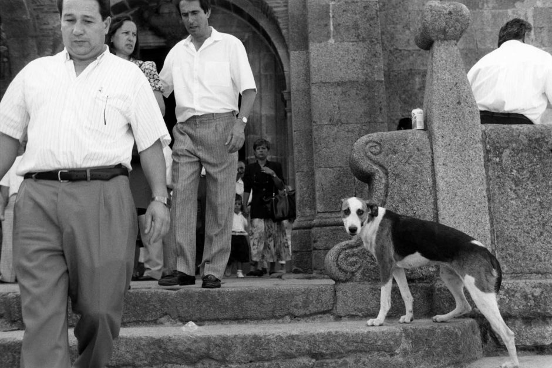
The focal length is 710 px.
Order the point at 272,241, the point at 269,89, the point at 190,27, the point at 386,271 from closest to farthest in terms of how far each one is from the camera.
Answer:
the point at 386,271 < the point at 190,27 < the point at 272,241 < the point at 269,89

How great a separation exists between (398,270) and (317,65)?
4653 millimetres

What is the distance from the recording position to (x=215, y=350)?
4387mm

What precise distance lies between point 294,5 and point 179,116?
176 inches

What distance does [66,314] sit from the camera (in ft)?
10.2

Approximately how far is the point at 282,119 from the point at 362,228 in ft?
21.1

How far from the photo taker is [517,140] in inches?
214

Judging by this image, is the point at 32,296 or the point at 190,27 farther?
the point at 190,27

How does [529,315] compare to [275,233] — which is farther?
[275,233]

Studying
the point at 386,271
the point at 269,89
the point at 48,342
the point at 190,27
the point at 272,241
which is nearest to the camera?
the point at 48,342

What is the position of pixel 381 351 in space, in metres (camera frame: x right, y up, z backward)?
(0.66, -1.04, -4.39)

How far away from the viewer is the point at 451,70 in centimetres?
550

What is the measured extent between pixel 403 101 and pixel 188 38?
462 cm

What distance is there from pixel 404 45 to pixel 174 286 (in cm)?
585

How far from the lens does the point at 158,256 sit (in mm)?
6941

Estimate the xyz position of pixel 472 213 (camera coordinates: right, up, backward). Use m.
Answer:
(1.47, -0.22, -5.32)

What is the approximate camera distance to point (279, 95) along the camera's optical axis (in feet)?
36.7

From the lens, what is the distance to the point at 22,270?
120 inches

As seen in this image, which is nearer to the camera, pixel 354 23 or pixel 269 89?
pixel 354 23

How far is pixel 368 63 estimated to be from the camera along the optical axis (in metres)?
9.13

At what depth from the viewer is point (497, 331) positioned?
457 cm

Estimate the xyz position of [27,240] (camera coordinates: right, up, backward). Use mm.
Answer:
(-1078, -243, -3068)

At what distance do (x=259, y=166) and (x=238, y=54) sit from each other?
11.3 feet
